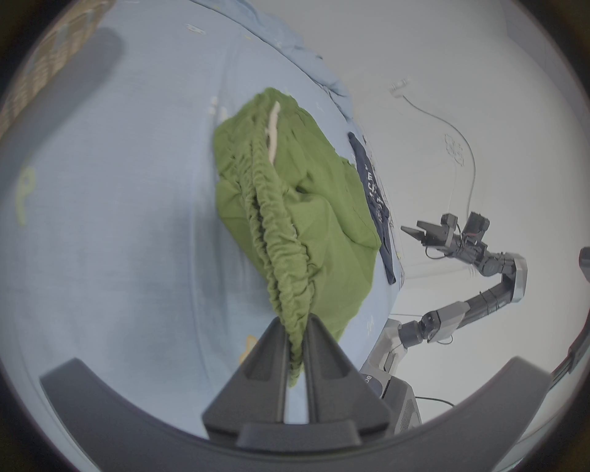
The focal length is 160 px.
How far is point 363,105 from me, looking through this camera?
39.5 in
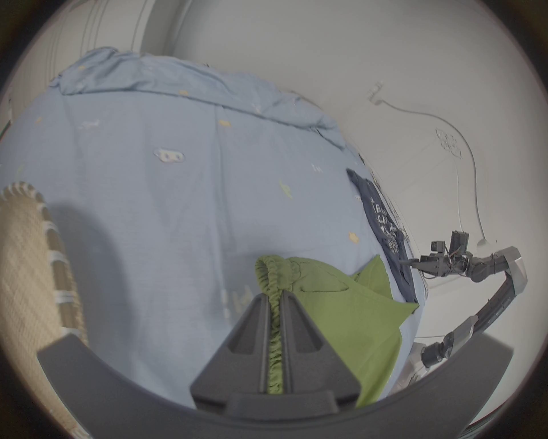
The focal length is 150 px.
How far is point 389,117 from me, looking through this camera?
29.0 in
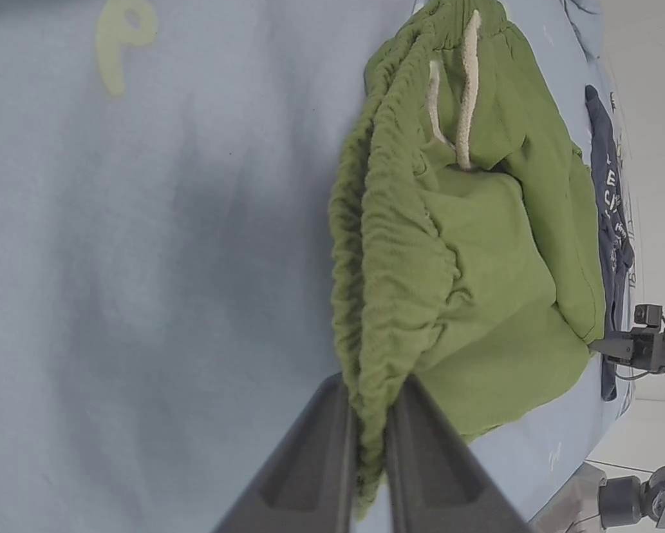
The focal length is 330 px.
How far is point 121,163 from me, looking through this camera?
3.7 in
